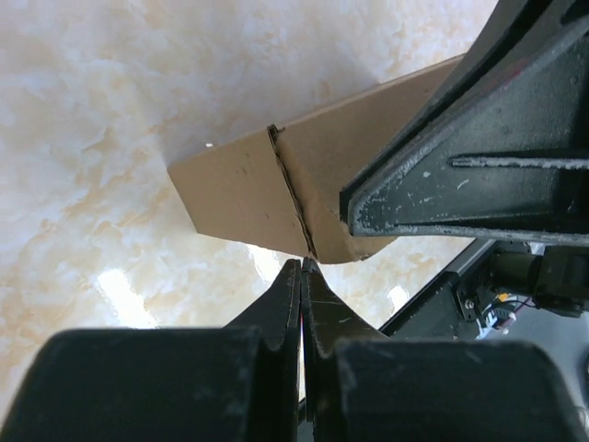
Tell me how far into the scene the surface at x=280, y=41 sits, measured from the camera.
Approximately 0.339 metres.
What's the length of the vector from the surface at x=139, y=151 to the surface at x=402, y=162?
Approximately 0.236 metres.
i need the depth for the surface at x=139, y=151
Approximately 0.279 metres.
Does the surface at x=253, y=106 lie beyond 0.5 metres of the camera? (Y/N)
N.
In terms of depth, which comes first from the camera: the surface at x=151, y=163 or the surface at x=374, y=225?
The surface at x=374, y=225.
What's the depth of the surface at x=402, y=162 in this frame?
Approximately 0.105 metres.
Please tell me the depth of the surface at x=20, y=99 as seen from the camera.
Approximately 0.238 metres.
